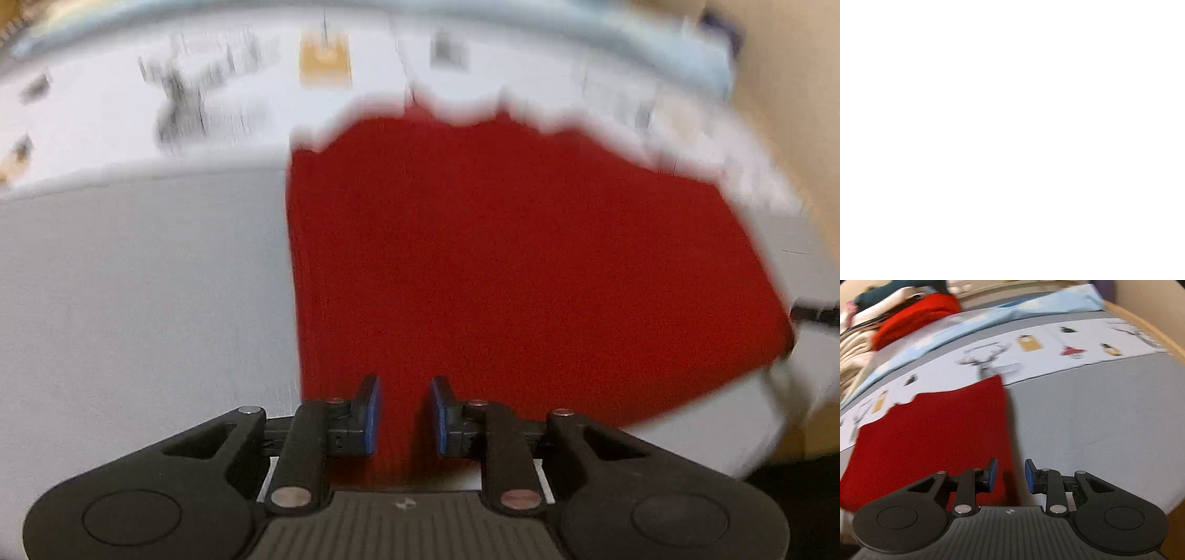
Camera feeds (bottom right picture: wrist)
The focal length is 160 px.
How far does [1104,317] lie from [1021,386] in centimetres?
63.4

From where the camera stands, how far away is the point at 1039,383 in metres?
0.357

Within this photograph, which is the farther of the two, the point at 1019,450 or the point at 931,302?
the point at 931,302

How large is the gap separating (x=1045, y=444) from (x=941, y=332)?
800mm

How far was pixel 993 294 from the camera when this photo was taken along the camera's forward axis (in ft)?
3.263

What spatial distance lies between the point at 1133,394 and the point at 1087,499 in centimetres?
35.1

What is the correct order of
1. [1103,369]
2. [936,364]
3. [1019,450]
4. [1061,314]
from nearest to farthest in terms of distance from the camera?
[1019,450] < [1103,369] < [936,364] < [1061,314]

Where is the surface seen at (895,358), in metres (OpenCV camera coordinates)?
(-0.642, -0.367, 0.667)

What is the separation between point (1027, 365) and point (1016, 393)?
108mm

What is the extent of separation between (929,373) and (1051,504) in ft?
1.922

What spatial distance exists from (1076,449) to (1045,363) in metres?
0.249

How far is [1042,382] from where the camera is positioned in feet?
1.167

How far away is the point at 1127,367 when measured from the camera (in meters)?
0.340

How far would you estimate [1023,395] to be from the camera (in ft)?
1.124

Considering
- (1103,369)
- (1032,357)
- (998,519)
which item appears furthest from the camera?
(1032,357)

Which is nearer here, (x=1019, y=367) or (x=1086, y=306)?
(x=1019, y=367)

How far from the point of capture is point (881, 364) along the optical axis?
66.4 centimetres

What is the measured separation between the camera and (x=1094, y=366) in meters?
0.360

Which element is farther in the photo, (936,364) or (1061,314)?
(1061,314)

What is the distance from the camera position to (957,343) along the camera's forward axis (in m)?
0.607

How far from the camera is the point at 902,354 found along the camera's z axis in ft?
2.190

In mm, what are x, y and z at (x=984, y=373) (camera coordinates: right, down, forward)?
(-75, -137, 418)

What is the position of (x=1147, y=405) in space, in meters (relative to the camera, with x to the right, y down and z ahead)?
(0.306, -0.043, 0.263)
